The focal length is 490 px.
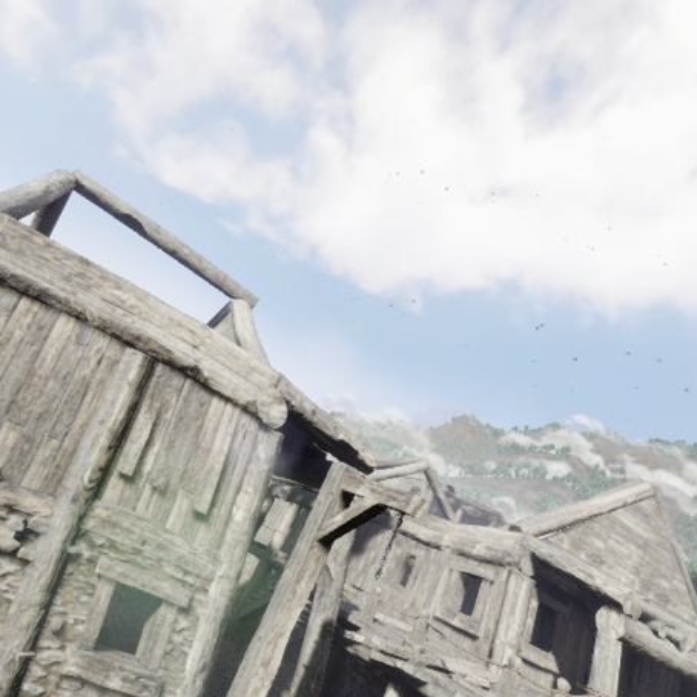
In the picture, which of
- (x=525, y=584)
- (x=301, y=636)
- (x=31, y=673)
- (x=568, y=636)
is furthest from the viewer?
(x=301, y=636)

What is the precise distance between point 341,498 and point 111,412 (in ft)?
10.7

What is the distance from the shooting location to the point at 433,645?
36.7ft

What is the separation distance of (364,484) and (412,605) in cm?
909

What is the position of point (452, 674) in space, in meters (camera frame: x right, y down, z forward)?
(1.95, 6.24, 9.07)

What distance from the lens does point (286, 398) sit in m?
7.83

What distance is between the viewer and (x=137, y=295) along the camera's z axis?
676cm

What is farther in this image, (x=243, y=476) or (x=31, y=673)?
(x=243, y=476)

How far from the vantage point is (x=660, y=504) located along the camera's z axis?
562 inches

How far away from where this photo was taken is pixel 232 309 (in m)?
11.9

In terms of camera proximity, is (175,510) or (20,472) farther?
(175,510)

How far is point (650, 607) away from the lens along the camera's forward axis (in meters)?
10.8

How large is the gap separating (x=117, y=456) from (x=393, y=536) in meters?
3.95

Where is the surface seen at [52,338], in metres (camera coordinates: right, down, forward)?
(-3.84, -0.11, 6.02)

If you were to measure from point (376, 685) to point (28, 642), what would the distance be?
9334 mm

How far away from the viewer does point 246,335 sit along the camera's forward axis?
9.79 metres

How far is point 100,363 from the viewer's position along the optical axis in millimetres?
6332

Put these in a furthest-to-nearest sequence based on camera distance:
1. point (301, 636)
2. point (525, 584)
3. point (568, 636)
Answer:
1. point (301, 636)
2. point (568, 636)
3. point (525, 584)

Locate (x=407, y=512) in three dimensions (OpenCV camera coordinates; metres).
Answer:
(0.53, 1.54, 4.51)

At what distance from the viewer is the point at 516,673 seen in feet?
24.2

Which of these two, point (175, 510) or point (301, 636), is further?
point (301, 636)

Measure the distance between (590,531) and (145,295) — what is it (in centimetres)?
1209

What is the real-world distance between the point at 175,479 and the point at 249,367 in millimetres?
2042
